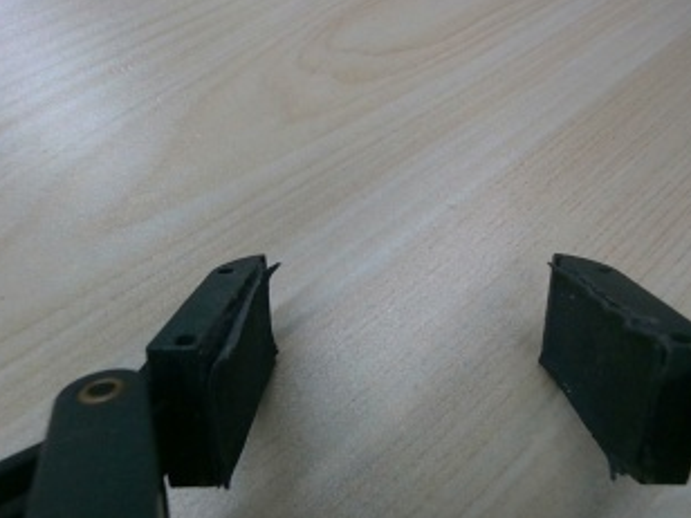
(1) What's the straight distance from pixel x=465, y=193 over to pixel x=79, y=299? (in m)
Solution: Approximately 0.097 m.
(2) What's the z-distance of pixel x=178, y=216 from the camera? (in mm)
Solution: Approximately 126 mm.
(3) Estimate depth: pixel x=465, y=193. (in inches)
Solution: It's about 5.0 in away.
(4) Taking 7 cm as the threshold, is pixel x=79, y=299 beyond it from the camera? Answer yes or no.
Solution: Yes.
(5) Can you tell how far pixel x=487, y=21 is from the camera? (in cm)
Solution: 16.1 cm.
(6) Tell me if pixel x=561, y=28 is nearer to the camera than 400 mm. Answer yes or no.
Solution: Yes.
